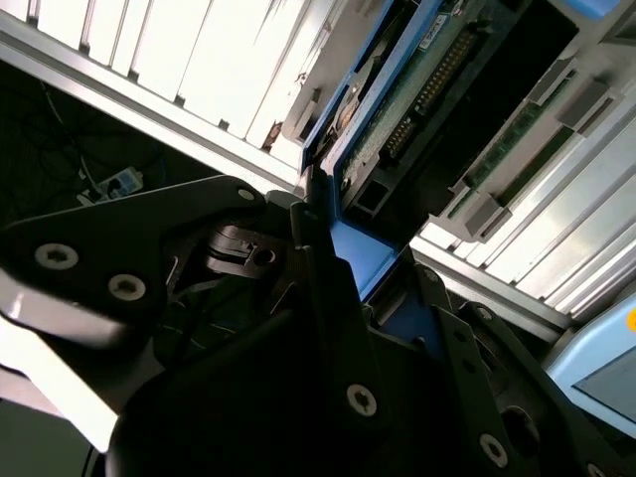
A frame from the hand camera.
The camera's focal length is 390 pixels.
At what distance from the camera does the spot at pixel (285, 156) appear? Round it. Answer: 14 inches
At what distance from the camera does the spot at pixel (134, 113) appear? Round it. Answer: 13 inches
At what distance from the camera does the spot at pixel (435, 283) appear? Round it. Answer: 5 inches
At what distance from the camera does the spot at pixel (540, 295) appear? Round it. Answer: 16 inches
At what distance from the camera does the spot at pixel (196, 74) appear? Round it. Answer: 12 inches
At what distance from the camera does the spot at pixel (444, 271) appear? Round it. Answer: 16 inches
